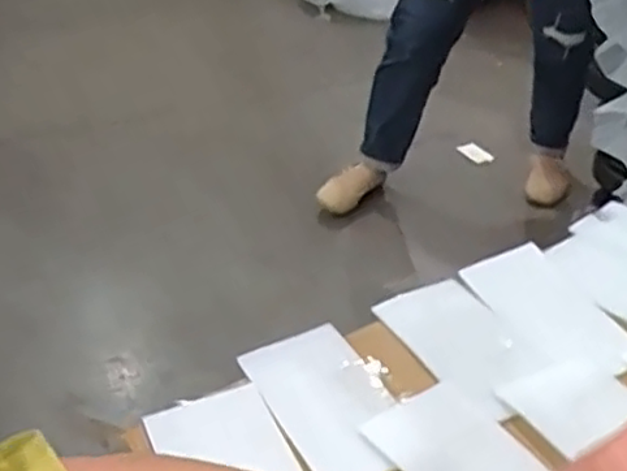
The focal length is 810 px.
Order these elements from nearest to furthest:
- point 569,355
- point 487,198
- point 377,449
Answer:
point 377,449 < point 569,355 < point 487,198

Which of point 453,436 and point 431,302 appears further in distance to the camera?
point 431,302

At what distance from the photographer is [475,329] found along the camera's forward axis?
61.9cm

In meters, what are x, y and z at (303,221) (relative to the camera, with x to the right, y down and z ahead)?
(-0.022, -0.031, 1.842)

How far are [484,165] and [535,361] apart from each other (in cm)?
158.8

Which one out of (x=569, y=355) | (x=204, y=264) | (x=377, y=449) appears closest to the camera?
(x=377, y=449)

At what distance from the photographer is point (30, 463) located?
287 mm

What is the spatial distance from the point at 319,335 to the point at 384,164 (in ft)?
4.215

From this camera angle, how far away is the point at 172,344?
66.56 inches

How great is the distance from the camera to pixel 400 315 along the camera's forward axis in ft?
2.093

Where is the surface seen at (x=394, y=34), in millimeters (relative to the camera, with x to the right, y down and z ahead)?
(171, -422, 1689)

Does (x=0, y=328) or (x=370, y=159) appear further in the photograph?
(x=370, y=159)

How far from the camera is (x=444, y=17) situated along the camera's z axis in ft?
5.339

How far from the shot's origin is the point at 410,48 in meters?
1.701

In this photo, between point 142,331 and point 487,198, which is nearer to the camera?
point 142,331

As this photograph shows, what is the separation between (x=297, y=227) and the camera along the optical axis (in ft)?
6.041

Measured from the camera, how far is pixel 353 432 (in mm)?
536

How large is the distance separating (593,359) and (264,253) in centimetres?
125.8

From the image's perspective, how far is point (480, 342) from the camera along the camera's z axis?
60.8 centimetres

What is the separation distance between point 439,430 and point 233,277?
127.5 cm

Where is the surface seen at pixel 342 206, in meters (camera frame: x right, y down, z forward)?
(0.067, -0.067, 1.860)

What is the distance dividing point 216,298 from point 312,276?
0.221 metres

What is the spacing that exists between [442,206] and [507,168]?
0.640 feet
